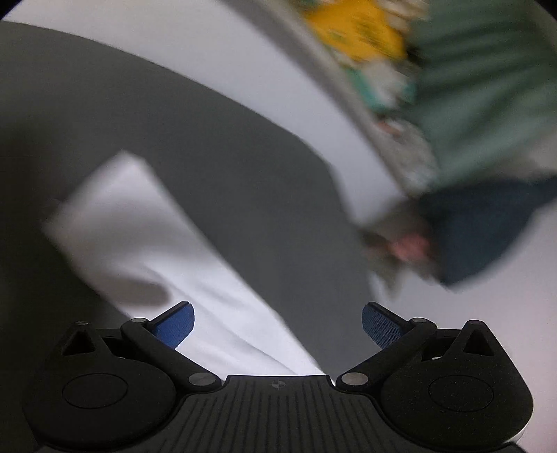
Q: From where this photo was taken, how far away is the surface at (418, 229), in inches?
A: Approximately 45.8 in.
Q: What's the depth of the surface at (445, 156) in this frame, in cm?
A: Approximately 95.7 cm.
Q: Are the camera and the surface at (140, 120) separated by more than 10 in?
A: No.
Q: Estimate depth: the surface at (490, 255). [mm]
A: Approximately 945 mm.
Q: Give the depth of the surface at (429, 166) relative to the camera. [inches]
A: Approximately 39.6 in.
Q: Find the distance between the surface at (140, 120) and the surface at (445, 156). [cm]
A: Approximately 120.0 cm.
